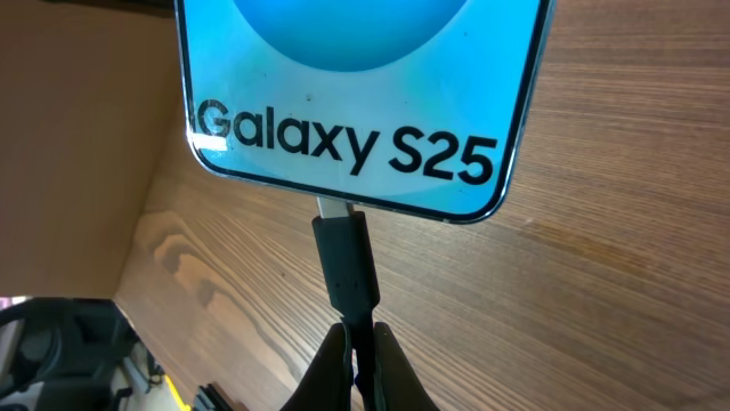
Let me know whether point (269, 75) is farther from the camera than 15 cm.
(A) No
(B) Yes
(A)

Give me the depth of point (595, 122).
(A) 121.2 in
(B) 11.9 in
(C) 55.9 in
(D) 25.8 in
(B)

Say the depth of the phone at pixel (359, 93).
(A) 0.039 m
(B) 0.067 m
(B)

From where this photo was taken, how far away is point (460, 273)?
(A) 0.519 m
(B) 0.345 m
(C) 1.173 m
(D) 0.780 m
(B)

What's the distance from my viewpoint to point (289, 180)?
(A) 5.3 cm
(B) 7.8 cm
(B)

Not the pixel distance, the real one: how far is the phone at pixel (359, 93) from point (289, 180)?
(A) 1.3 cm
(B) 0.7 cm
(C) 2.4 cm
(C)

